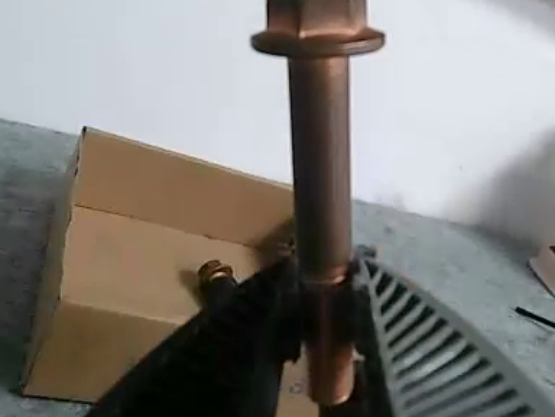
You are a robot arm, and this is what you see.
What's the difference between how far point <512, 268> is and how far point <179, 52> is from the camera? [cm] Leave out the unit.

13.9

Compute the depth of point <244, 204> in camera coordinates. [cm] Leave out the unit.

41.9

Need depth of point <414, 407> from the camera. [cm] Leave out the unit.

8.7

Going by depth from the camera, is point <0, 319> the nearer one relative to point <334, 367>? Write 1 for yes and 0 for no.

0

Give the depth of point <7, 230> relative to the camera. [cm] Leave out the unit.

35.7

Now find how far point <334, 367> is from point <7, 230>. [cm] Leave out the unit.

27.9

